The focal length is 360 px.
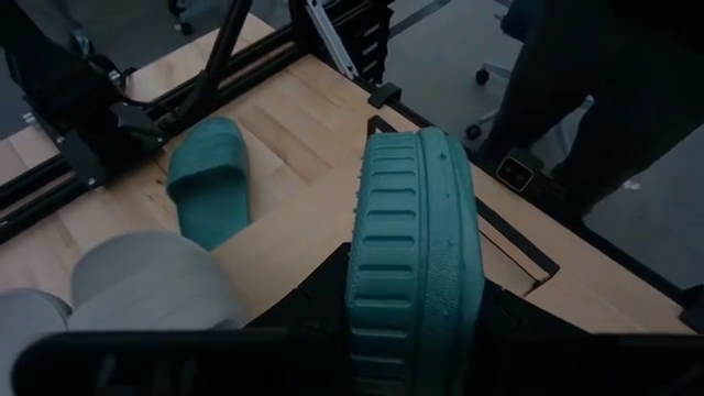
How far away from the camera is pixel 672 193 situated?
1461 millimetres

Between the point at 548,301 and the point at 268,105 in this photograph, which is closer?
the point at 548,301

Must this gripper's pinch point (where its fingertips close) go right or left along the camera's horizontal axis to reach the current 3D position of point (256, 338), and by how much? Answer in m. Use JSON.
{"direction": "left", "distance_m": 0.020}

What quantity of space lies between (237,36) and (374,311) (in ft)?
1.848

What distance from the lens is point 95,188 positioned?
0.503 m

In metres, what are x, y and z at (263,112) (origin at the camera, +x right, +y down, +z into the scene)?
(-0.150, -0.146, 0.585)

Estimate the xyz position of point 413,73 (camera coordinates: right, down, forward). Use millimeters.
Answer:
(297, -647, 1795)

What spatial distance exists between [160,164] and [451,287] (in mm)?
559

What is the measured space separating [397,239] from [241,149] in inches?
18.51

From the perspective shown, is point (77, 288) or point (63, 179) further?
point (63, 179)

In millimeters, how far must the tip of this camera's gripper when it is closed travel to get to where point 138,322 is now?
181

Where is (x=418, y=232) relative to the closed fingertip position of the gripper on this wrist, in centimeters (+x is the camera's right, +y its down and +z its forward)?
(0.3, -1.2, -3.4)

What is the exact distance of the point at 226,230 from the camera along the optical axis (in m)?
0.450

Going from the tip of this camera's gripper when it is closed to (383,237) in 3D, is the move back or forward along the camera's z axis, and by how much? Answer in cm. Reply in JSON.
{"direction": "back", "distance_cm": 3.3}

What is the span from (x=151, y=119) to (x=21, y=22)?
19.0cm

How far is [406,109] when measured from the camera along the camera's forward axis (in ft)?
1.912

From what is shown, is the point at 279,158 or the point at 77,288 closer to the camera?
the point at 77,288

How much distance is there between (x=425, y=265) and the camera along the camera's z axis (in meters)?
0.072

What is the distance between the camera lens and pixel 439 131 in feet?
0.312

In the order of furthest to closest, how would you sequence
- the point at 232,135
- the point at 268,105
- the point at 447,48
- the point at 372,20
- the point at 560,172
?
the point at 447,48, the point at 560,172, the point at 372,20, the point at 268,105, the point at 232,135

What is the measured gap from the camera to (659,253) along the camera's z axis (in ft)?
4.320

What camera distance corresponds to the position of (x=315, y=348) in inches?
1.97

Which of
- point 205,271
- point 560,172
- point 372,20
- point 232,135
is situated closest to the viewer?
point 205,271

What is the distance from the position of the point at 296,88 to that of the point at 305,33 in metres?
0.102

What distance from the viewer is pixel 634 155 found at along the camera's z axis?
0.787 meters

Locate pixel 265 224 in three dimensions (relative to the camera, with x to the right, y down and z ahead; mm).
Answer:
(-79, 21, 316)

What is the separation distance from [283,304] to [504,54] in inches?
83.91
